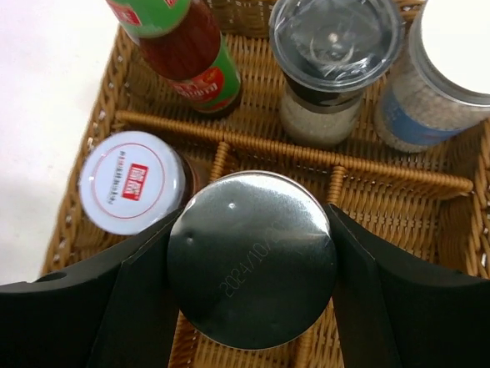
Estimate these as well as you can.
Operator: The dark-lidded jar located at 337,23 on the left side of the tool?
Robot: No
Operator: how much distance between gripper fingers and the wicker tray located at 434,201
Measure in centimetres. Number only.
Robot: 17.6
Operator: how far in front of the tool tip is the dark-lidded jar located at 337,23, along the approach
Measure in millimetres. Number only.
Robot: 69
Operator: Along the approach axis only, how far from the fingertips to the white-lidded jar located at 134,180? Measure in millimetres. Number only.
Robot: 37
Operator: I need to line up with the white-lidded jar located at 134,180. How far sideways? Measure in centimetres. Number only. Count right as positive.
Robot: -7.2
